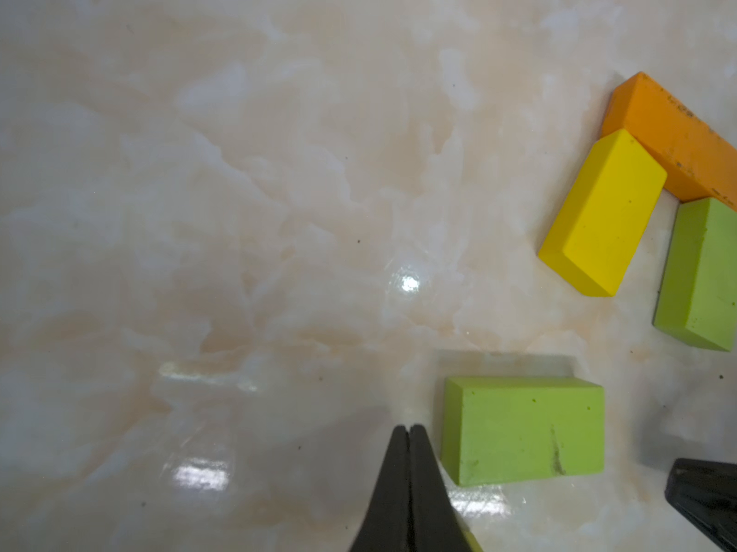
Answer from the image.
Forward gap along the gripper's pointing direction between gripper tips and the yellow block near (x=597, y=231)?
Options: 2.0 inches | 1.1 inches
2.0 inches
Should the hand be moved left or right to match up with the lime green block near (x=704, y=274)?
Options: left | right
right
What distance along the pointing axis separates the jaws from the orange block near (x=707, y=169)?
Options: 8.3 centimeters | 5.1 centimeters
8.3 centimeters
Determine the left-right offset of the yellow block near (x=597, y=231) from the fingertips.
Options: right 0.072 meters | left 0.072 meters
right 0.072 meters
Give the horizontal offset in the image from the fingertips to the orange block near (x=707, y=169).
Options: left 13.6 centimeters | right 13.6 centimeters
right 13.6 centimeters
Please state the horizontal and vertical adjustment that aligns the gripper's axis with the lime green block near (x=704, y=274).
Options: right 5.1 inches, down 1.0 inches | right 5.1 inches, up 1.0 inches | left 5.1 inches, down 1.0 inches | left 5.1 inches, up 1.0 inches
right 5.1 inches, up 1.0 inches
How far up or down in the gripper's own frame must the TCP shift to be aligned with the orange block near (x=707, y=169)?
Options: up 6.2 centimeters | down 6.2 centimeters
up 6.2 centimeters
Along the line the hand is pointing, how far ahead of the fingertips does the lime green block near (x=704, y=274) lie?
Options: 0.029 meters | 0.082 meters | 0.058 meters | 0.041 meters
0.058 meters
